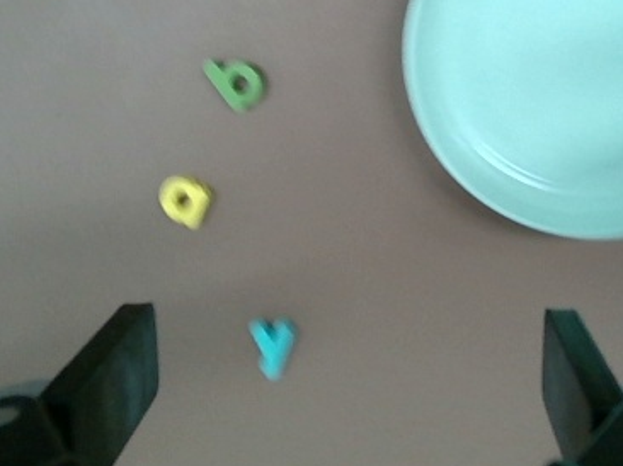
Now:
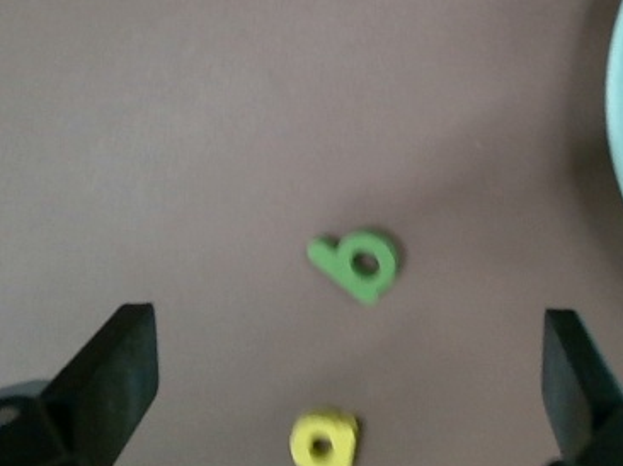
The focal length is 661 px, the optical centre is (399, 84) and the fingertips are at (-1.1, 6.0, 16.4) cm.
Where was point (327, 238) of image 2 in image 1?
[217, 61]
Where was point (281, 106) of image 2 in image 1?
out of view
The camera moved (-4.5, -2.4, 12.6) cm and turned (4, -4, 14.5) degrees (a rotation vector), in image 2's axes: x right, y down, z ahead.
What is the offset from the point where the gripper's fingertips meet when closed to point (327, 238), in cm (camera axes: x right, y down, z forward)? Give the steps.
In image 1: (217, 61)
Lens distortion: small
With the camera's turn undone = (217, 61) rotated by (-4, 4, -14.5) degrees = (271, 147)
Shift in y = 147 − 238 = -91 px
Pixels from centre = 147 − 84 = 63 px
Depth = (focal length × move down − pixels from centre × move ahead) ÷ shift = (661 × (-2.4) − 63 × 12.6) ÷ (-91) = (-1586.4 − 793.8) ÷ (-91) = -2380.2 ÷ (-91) = 26.2 cm
Right of the camera = (x − centre x) × depth ÷ focal length = (327 − 399) × 26.2 ÷ 661 = -2.9 cm
Down from the camera = (y − centre y) × depth ÷ focal length = (238 − 84) × 26.2 ÷ 661 = 6.1 cm
Offset = (right, down, depth) − fingertips = (-2.9, 6.1, 26.2) − (-1.1, 6.0, 16.4) = (-1.8, 0.1, 9.8) cm
Between the fingers? no
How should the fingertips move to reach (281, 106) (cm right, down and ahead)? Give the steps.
In image 1: out of view, so can't triangulate
Depth by eye ≈ 25.5 cm
Right of the camera = (x − centre x) × depth ÷ focal length = (281 − 399) × 25.5 ÷ 661 = -4.6 cm
Down from the camera = (y − centre y) × depth ÷ focal length = (106 − 84) × 25.5 ÷ 661 = 0.8 cm
Offset = (right, down, depth) − fingertips = (-4.6, 0.8, 25.5) − (-1.1, 6.0, 16.4) = (-3.5, -5.2, 9.1) cm
Between the fingers? no
